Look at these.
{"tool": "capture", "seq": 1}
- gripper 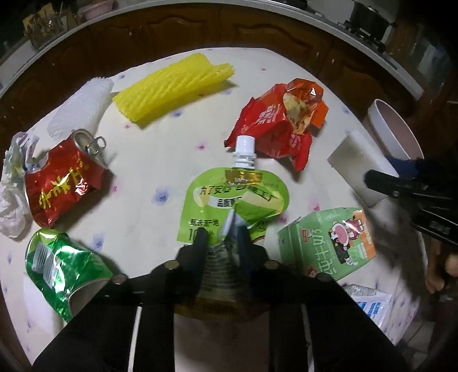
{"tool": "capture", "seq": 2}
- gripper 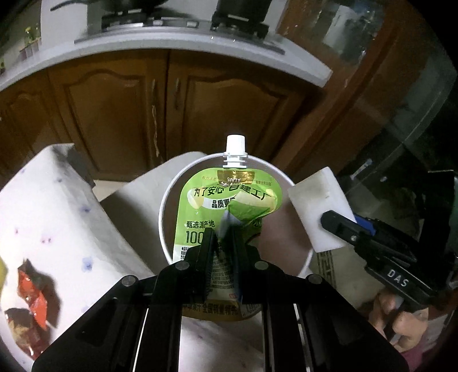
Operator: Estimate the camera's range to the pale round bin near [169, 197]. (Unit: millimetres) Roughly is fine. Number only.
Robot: 201
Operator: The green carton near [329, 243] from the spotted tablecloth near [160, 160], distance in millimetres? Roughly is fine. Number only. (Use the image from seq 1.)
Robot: 164
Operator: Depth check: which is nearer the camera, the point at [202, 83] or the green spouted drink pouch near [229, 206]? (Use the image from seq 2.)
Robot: green spouted drink pouch near [229, 206]
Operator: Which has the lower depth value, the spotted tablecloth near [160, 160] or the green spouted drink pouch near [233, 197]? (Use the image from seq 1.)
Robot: green spouted drink pouch
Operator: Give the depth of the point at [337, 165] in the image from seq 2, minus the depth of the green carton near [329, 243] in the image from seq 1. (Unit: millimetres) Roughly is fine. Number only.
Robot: 490
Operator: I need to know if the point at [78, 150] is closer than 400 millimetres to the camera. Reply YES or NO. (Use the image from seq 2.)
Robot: NO
